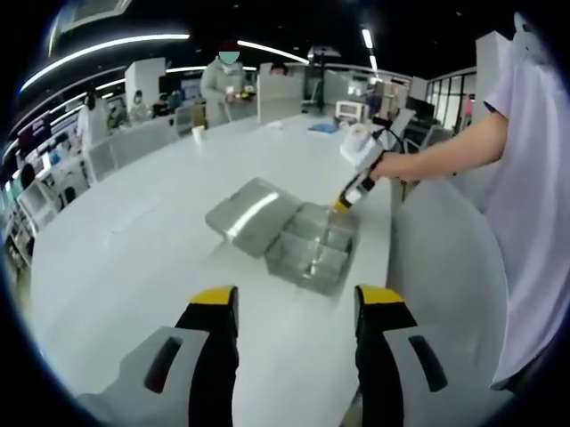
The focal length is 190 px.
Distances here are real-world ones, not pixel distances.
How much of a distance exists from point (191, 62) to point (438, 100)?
7.096m

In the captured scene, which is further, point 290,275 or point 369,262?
point 369,262

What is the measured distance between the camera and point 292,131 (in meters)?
1.113

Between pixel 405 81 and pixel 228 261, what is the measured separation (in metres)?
6.521

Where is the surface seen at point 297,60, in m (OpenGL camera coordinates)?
(0.129, 4.335, -4.421)

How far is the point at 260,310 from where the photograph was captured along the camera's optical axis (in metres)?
0.243

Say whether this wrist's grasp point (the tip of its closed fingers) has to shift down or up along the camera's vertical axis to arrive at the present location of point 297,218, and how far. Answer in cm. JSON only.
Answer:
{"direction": "up", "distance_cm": 2.9}

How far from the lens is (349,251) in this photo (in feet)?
0.988

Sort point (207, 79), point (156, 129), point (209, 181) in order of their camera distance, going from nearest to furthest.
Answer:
point (209, 181) → point (156, 129) → point (207, 79)

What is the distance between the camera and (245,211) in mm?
340

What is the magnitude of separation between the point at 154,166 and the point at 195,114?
8.895ft

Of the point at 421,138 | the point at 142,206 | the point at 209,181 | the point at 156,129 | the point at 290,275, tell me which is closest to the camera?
the point at 290,275

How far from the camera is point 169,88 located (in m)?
2.734

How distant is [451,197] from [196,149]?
101.8 centimetres

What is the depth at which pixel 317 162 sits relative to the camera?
0.697 metres

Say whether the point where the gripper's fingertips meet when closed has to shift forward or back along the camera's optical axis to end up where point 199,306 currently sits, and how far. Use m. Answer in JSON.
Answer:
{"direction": "back", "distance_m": 0.046}

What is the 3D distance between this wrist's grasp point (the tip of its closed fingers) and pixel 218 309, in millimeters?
57

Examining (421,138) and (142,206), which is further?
(421,138)

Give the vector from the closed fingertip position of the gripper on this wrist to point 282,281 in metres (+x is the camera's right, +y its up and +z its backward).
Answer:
(-0.013, -0.070, -0.163)

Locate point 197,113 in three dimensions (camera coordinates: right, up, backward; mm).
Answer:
(-1693, 1654, -2765)

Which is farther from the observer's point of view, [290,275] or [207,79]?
[207,79]

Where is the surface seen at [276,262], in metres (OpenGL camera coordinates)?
(-0.024, -0.085, -0.276)

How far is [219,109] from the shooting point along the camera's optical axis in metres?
1.488

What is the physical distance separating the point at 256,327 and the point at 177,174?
606 mm

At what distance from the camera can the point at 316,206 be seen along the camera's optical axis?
37.2 centimetres

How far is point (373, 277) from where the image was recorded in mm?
290

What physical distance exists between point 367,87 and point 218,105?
501.5cm
